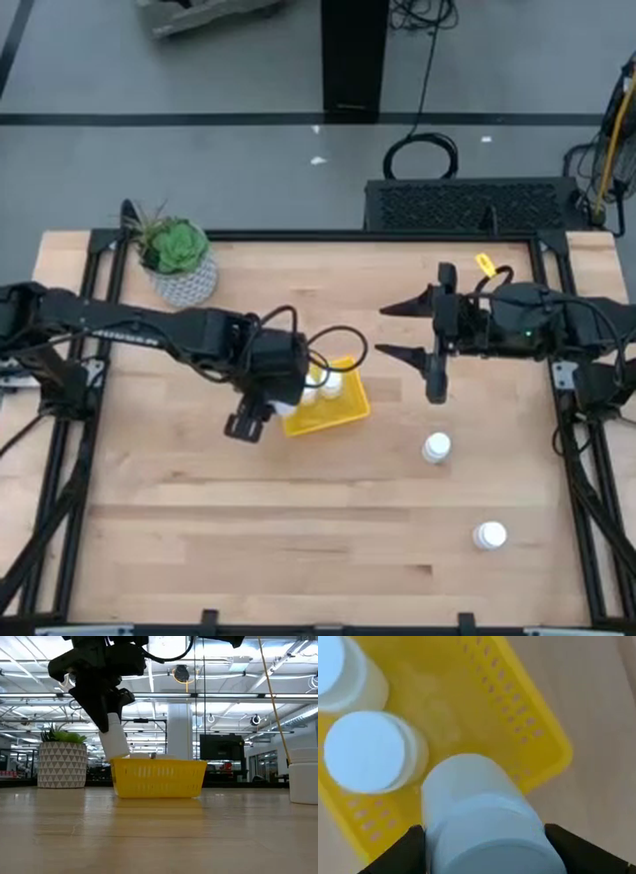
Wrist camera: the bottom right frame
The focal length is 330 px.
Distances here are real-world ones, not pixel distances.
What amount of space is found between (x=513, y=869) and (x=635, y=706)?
0.581ft

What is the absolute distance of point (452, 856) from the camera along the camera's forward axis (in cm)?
7.7

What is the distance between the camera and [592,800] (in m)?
0.22

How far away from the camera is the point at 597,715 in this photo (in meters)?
0.22

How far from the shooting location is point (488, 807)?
0.09m

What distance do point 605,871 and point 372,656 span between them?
0.639 ft

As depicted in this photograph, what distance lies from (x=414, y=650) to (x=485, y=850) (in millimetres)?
170

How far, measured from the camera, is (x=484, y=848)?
7.7 centimetres

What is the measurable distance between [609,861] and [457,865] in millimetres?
36

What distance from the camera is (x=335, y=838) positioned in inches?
8.30

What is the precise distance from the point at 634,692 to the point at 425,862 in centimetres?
18.7

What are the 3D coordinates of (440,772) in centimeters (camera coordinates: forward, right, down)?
(13.4, -1.5, 0.7)

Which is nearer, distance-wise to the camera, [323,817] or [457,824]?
[457,824]

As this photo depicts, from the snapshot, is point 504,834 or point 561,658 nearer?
point 504,834

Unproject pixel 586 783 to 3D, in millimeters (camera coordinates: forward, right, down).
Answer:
(217, 70, 19)

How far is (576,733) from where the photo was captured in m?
0.22

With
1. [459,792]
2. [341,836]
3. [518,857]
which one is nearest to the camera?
[518,857]

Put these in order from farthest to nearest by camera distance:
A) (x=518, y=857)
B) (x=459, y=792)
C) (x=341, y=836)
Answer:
(x=341, y=836) → (x=459, y=792) → (x=518, y=857)

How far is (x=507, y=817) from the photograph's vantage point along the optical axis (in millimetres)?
87

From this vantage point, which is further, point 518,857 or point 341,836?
point 341,836

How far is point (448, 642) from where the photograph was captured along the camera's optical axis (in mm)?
215

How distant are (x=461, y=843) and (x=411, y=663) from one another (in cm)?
16.2

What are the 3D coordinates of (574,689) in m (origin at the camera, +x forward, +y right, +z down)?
(0.218, 0.062, -0.042)
